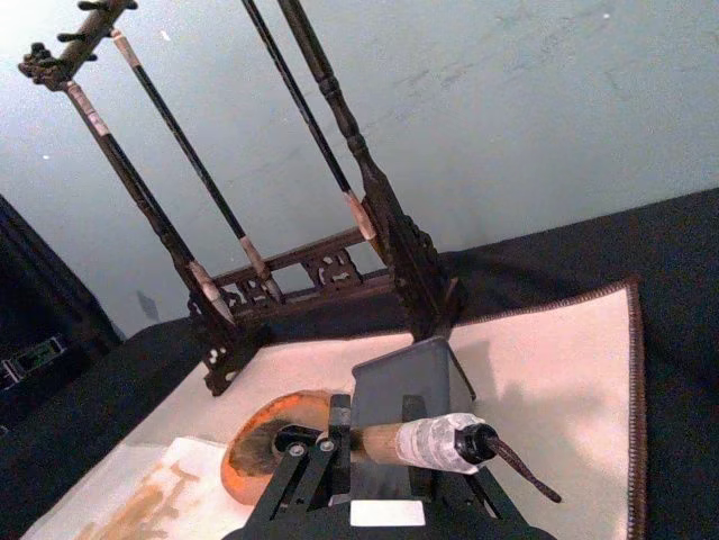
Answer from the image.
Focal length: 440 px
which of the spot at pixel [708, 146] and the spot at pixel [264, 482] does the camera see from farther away the spot at pixel [708, 146]
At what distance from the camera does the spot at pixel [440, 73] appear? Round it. 40 centimeters
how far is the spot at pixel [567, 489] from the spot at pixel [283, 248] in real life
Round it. 49 centimeters
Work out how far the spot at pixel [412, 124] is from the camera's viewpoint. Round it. 44 centimeters
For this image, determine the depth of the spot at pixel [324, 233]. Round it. 57 centimeters
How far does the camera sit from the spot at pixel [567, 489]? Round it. 19 centimeters
